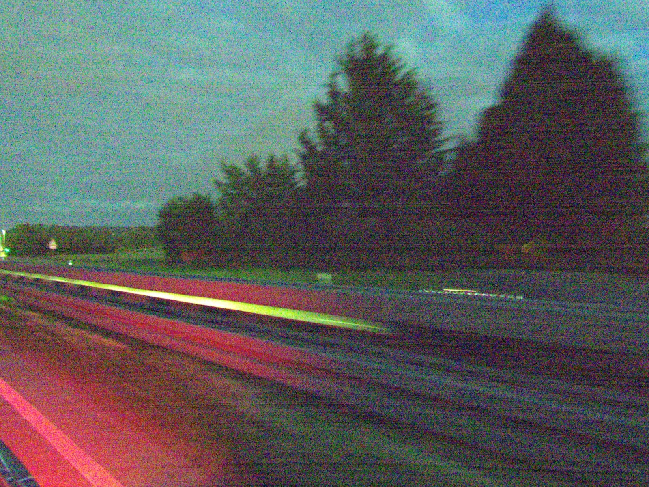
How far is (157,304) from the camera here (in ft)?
42.8

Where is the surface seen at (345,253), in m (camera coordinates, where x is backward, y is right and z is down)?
(-26.02, 1.33, 0.64)

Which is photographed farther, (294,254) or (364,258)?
(294,254)

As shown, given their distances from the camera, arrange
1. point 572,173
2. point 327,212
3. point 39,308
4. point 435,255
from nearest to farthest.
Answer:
point 39,308 < point 572,173 < point 435,255 < point 327,212

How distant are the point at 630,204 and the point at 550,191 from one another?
300 cm

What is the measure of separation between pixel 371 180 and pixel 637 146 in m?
12.1

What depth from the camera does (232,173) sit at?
32839 millimetres

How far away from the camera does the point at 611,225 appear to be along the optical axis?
17.2 meters

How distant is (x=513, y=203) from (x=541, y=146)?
259 centimetres

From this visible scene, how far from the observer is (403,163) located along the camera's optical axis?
22.7m

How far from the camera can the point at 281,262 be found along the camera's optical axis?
96.6 ft

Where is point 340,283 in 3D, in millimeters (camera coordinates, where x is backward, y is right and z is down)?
(-19099, 714, 1820)

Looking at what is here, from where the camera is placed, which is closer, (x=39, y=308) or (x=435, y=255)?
(x=39, y=308)

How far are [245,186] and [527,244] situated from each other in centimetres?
2254

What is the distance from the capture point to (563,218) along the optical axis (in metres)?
17.9

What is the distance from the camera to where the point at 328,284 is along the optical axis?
19209 mm

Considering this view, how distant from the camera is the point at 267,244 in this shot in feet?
98.9

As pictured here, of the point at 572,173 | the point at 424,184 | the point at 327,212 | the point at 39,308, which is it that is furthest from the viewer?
the point at 327,212

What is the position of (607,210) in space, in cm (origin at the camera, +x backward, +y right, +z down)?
(-1688, 1152, -130)

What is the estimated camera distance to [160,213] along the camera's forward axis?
3784 centimetres

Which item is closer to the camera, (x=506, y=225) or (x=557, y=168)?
(x=557, y=168)

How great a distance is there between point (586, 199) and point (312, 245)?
15.7 m

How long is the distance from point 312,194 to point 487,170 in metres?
11.5
